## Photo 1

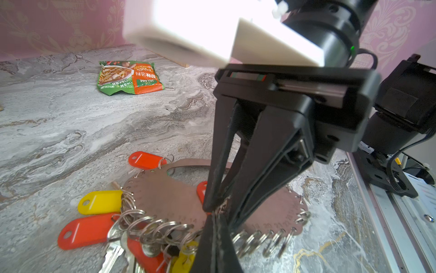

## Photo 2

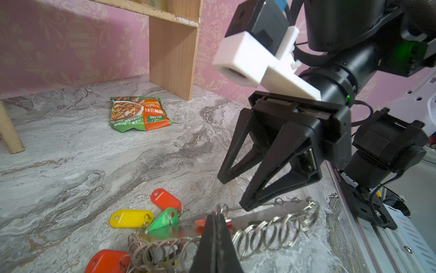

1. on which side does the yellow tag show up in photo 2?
Left.
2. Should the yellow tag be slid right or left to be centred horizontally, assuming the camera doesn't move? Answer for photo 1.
Right.
